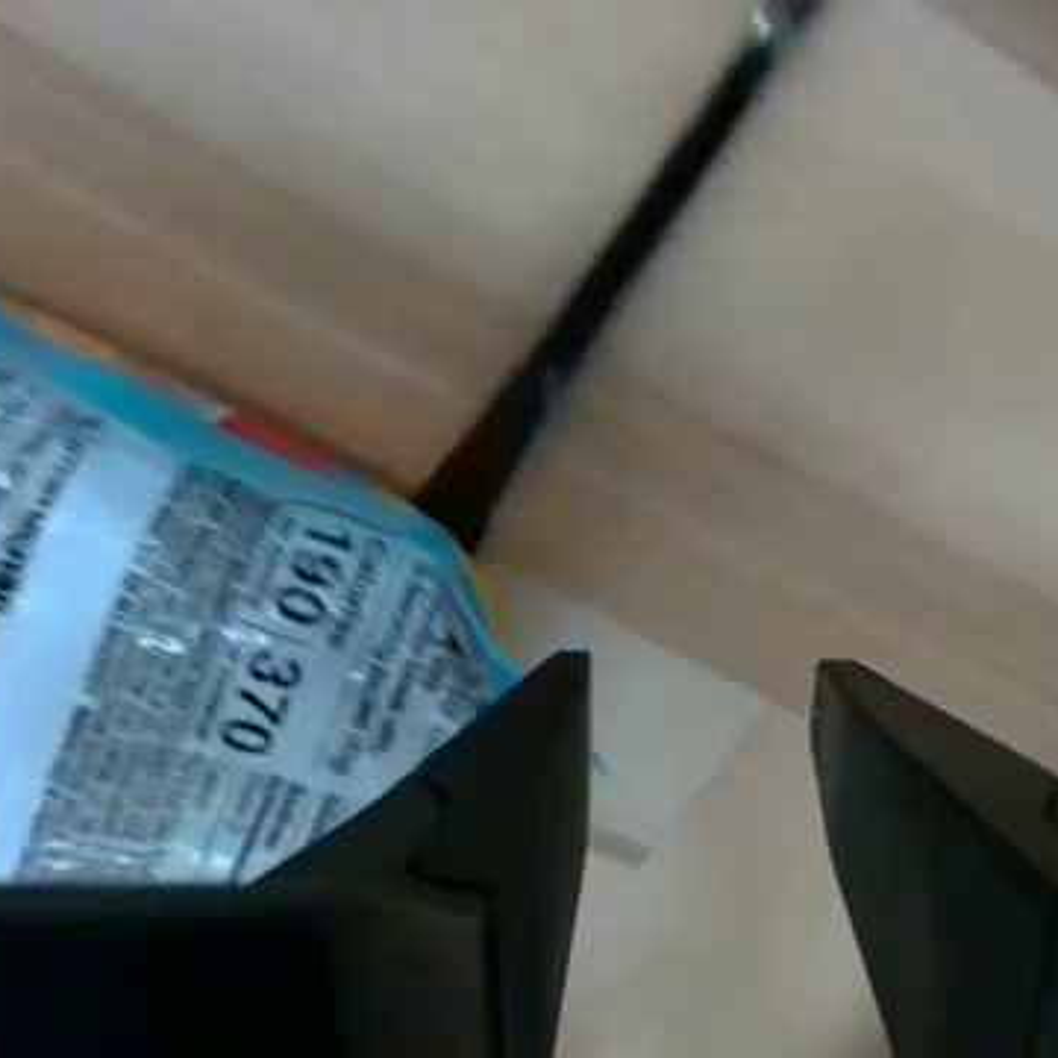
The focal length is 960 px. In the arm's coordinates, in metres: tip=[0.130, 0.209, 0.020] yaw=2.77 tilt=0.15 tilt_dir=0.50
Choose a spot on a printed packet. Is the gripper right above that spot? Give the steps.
Printed packet: at (30, 662)
Where the gripper would land: (713, 546)
Offset right in the picture ≈ -0.076 m
Offset up in the picture ≈ 0.003 m
Picture right, in the arm's axes = (cos(yaw), sin(yaw)) = (cos(2.77), sin(2.77)) = (-0.932, 0.363)
Picture up, in the arm's axes = (-sin(yaw), cos(yaw)) = (-0.363, -0.932)
Move = offset right · picture right + offset up · picture up = -0.076 · (-0.932, 0.363) + 0.003 · (-0.363, -0.932) = (0.070, -0.030) m
Goal = tip + move = (0.130, 0.209) + (0.070, -0.030) = (0.200, 0.179) m
Length of the move = √(0.070² + (-0.030)²) = 0.076 m
Lined up (within 0.02 m)? 0.076 ≥ 0.02, so no
